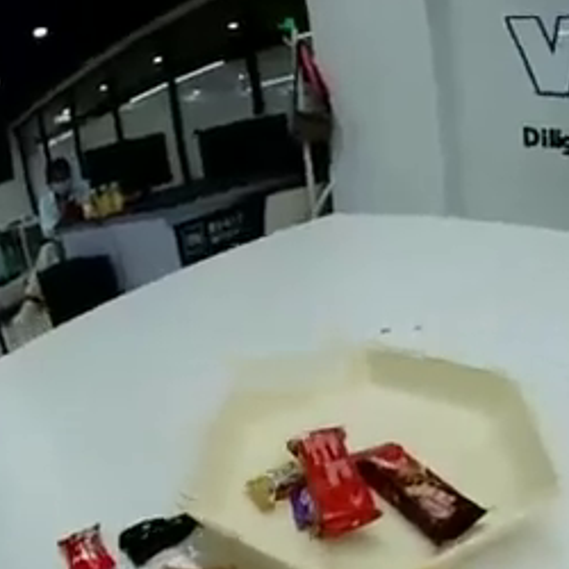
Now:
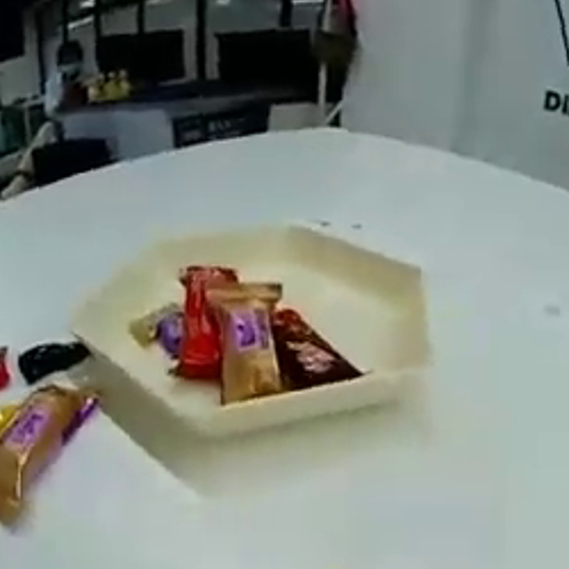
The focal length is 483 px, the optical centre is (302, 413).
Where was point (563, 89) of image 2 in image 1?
[538, 123]
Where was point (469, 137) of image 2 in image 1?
[460, 191]
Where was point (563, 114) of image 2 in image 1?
[544, 148]
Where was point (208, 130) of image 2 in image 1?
[208, 232]
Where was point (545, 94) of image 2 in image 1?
[522, 131]
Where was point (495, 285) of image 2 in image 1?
[563, 367]
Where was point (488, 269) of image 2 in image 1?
[551, 350]
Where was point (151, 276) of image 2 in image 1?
[242, 433]
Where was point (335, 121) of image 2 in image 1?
[329, 202]
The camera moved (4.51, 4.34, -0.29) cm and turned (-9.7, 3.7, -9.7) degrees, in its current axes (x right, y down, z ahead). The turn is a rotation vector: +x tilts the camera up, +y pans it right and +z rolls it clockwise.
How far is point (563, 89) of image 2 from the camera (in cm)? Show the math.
Match in image 1: (538, 123)
Lens distortion: too large to triangulate
Depth ≈ 171.6 cm
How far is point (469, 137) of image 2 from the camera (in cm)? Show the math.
Match in image 1: (460, 191)
Lens distortion: too large to triangulate
Depth ≈ 215.9 cm
